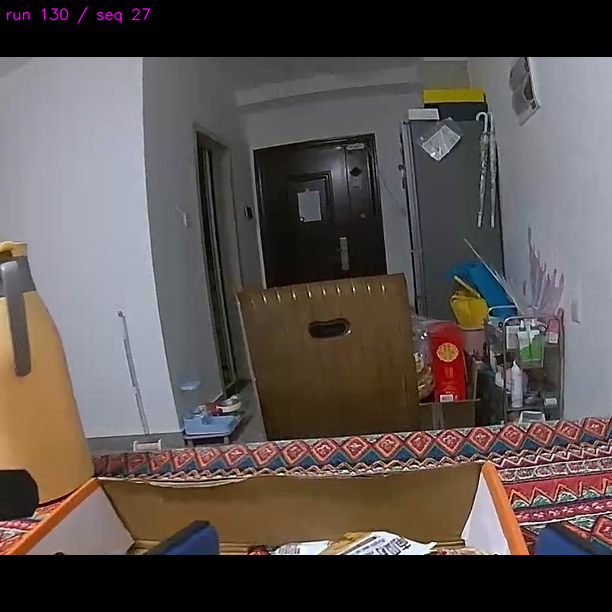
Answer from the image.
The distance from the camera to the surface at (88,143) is 2.7 meters.
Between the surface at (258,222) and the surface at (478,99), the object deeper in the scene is the surface at (258,222).
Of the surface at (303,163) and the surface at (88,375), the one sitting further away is the surface at (303,163).
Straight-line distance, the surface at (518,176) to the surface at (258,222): 3.0 meters.
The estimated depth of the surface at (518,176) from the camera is 2.3 meters.
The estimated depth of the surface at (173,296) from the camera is 3.0 meters.
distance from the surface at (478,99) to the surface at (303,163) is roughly 2.2 meters
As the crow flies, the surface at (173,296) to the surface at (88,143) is 1.1 meters.
